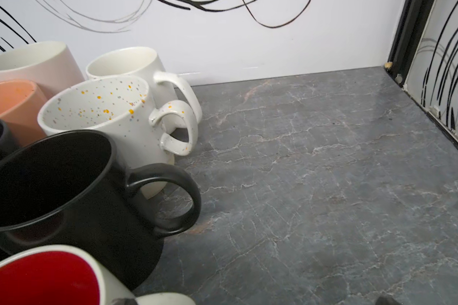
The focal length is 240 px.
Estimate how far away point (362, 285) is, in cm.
18.3
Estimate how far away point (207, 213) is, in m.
0.239
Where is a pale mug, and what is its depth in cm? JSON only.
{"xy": [149, 68], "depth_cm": 26.9}
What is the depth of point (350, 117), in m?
0.325
